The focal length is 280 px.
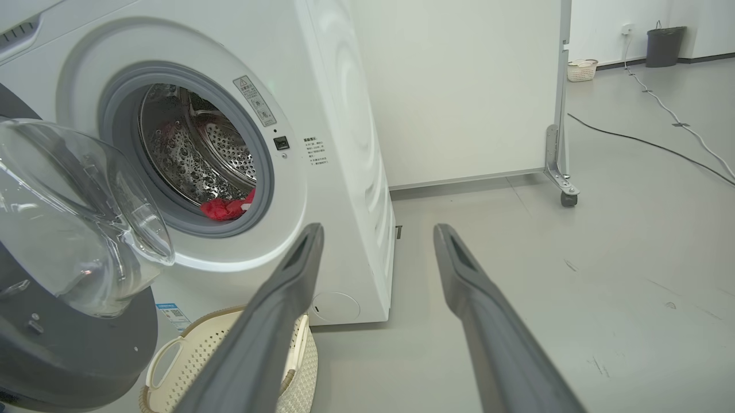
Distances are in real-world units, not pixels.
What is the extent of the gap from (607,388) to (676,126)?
4.573ft

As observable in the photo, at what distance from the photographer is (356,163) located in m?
0.54

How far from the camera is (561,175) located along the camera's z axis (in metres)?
0.93

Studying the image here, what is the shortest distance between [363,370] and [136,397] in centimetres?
55.1

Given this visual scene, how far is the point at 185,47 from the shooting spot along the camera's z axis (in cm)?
39.4

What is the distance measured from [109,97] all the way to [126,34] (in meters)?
0.13

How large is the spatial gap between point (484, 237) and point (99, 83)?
94.0 cm

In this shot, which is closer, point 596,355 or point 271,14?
point 271,14

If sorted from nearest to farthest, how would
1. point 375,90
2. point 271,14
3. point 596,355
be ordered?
1. point 271,14
2. point 596,355
3. point 375,90

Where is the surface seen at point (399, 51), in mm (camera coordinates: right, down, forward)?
(103, -536, 853)

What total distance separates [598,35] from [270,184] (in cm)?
306.7

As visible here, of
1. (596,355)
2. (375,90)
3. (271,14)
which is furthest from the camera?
(375,90)

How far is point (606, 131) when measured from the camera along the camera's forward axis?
1273 millimetres

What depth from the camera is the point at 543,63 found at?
0.82 meters

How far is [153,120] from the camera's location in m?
0.60

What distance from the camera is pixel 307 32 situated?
37.6 cm

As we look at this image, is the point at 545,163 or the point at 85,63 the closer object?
the point at 85,63

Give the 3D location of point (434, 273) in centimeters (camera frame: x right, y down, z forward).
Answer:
(19.2, 12.9, 77.8)

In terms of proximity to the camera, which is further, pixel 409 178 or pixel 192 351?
pixel 409 178

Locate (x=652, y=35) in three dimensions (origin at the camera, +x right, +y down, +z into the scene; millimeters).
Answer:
(2036, -1353, 1851)

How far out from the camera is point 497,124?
0.93 metres

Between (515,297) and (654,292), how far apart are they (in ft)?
0.89

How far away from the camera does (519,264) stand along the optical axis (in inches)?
28.44
